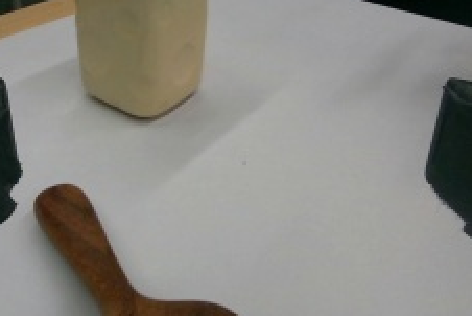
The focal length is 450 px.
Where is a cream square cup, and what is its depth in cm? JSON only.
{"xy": [138, 19], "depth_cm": 30.4}
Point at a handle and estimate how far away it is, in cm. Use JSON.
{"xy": [67, 220], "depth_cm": 23.6}
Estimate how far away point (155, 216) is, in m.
0.27
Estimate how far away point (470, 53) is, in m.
0.49
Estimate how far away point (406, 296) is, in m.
0.24
